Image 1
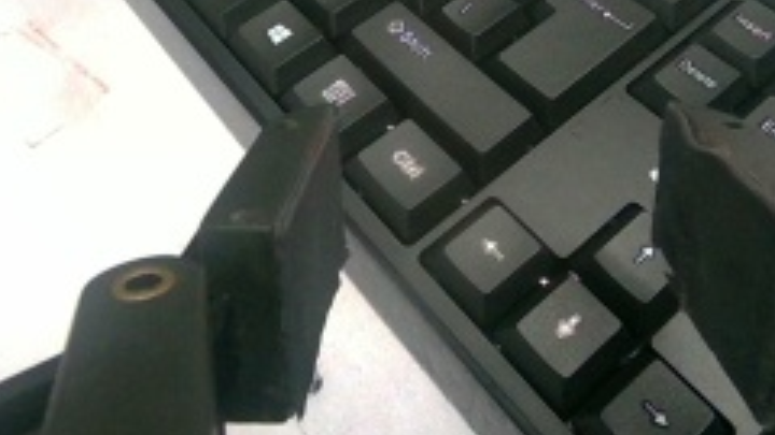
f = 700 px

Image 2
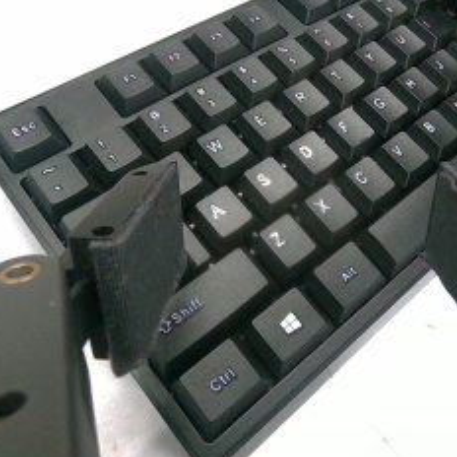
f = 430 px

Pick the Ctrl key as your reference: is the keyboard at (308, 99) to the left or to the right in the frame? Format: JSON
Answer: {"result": "right"}
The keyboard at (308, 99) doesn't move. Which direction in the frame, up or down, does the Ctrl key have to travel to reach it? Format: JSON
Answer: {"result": "up"}
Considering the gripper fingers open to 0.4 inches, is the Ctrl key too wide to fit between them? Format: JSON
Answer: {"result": true}
